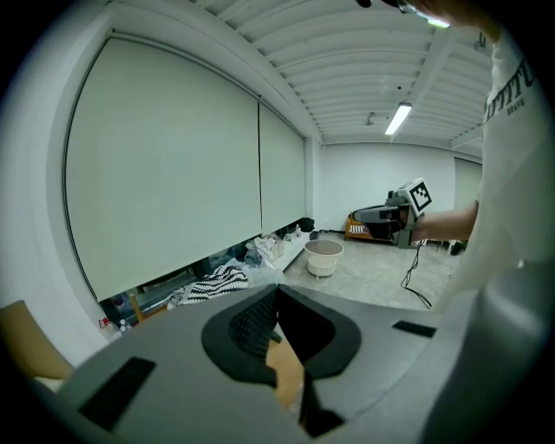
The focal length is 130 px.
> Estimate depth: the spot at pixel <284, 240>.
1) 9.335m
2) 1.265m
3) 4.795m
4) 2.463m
4)
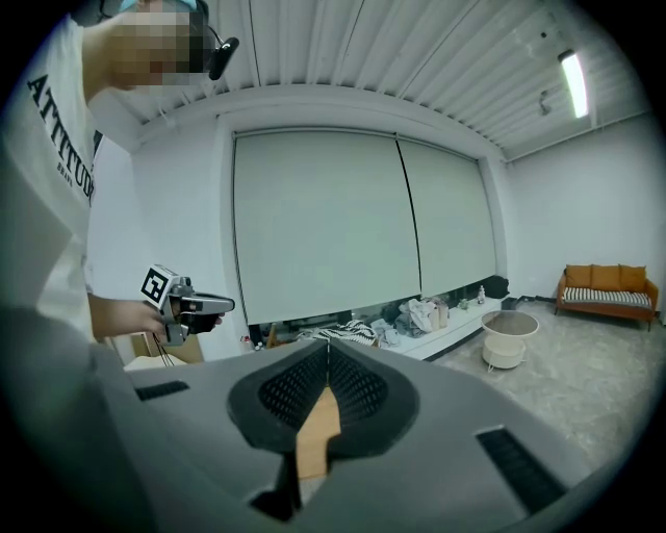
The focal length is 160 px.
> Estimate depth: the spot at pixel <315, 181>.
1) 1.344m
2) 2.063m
1)
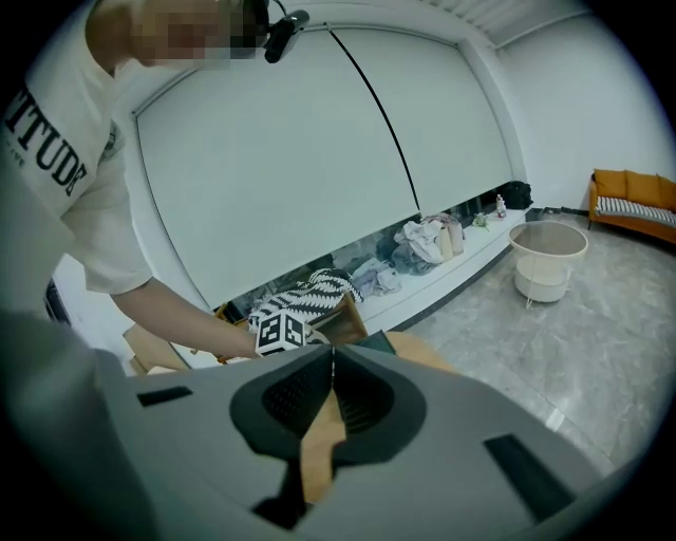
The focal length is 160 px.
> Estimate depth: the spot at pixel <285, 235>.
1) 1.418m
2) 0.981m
2)
